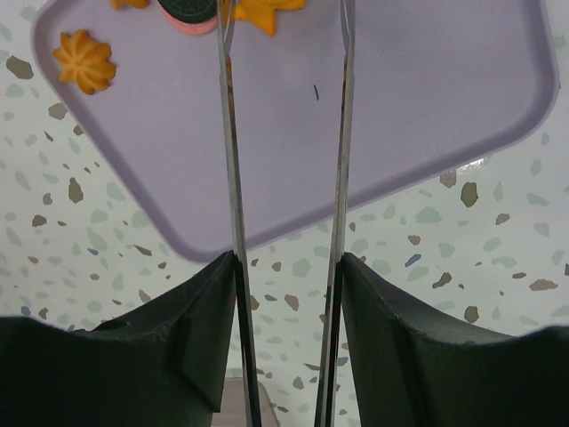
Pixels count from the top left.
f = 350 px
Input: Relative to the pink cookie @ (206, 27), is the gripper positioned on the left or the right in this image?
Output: right
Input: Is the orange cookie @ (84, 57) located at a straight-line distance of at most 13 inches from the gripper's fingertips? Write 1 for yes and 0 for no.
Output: 1
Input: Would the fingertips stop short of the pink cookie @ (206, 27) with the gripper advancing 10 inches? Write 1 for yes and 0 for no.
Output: 0
